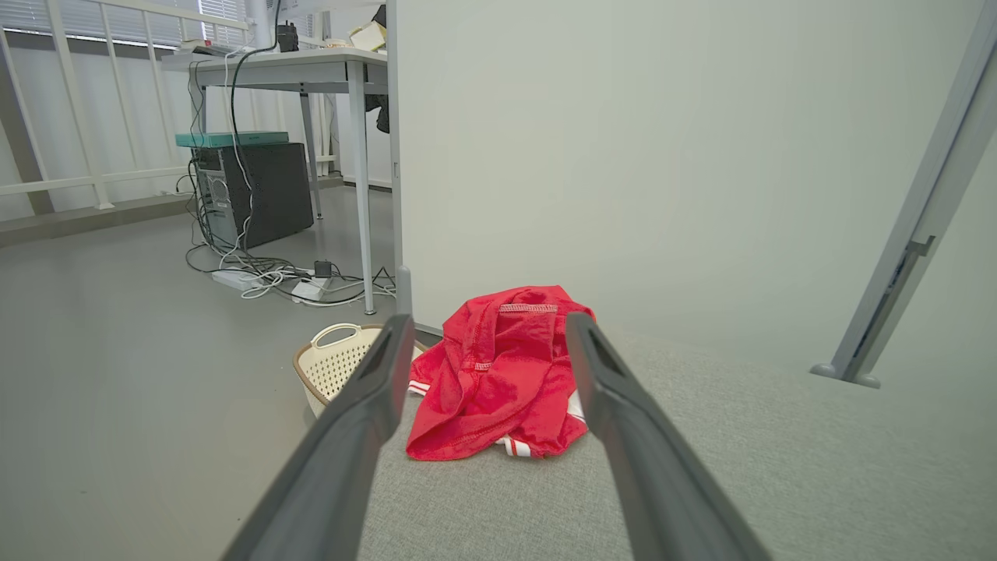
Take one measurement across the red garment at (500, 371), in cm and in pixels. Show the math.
True size ≈ 13.2 cm
Opposite edges: (500, 292), (500, 442)
Size in the image = 442 - 292 = 150 px
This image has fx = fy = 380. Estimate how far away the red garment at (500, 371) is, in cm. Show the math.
Depth = focal length * true size / size in the image = 380 * 13.2 / 150 = 33.4 cm
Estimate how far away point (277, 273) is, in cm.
144.8
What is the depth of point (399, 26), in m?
0.79
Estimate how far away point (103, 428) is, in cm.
78.6
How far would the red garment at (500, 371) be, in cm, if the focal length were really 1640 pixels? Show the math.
Depth = focal length * true size / size in the image = 1640 * 13.2 / 150 = 144.3 cm
